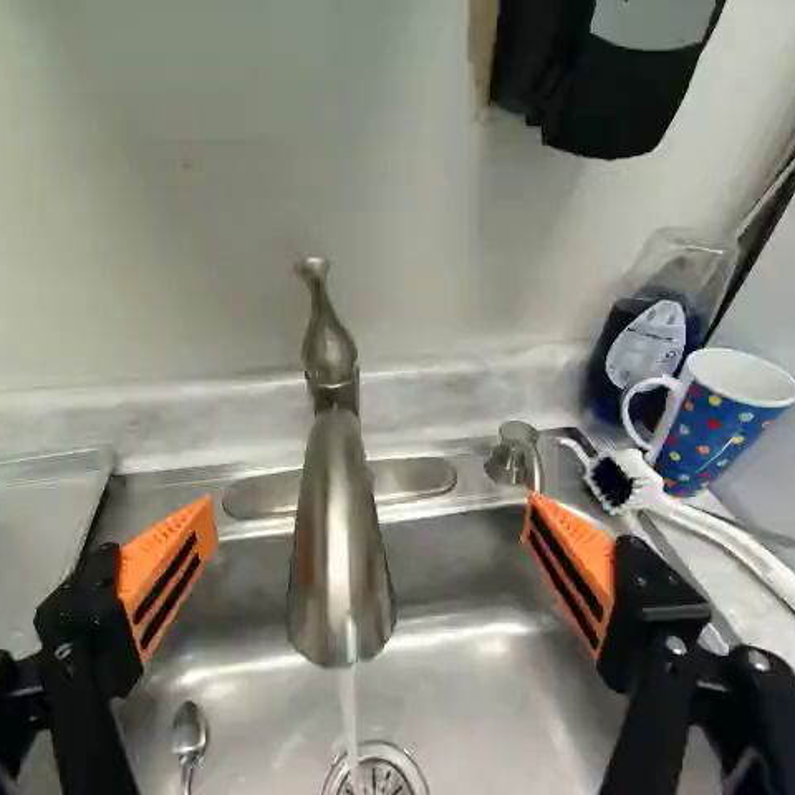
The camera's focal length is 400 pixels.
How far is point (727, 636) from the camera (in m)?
0.322
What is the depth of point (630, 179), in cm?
36.9
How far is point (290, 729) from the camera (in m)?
0.449
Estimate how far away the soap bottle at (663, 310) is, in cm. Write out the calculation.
Actual size ≈ 20.7 cm
Endpoints: (608, 422), (701, 235)
Size in pixels = √((701 − 608)² + (422 − 235)²) = 209 px
Distance from the camera = focal length × actual size ÷ size in pixels = 400 × 20.7 ÷ 209 = 39.6 cm
